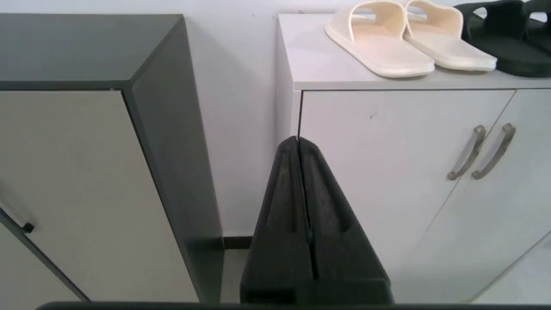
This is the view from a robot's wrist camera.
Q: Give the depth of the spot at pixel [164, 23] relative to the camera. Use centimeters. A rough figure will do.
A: 44
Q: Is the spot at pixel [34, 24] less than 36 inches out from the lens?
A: yes
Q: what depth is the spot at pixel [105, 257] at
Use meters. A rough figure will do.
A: 0.47
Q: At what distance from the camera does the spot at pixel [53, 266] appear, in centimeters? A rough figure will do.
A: 47
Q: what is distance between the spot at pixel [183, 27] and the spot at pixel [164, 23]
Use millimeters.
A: 58
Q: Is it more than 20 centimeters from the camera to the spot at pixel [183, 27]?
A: yes
